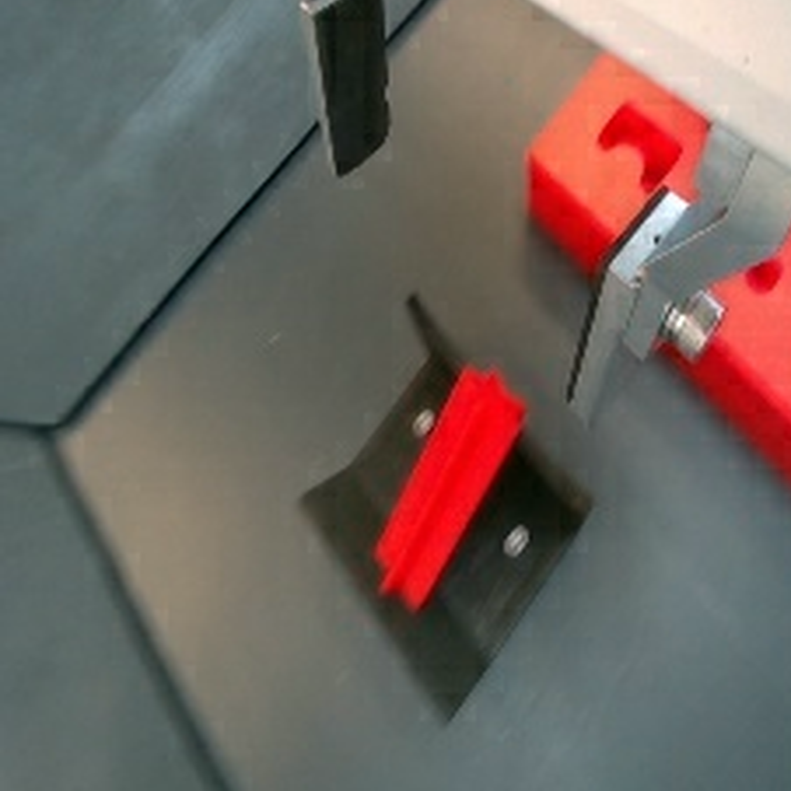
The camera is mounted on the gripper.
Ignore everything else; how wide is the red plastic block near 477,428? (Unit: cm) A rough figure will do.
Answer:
4
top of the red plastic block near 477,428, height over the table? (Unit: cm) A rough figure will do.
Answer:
8
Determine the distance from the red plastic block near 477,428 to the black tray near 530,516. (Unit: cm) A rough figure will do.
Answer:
8
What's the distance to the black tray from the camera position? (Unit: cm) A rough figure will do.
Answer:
31
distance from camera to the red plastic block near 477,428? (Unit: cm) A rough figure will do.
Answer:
26
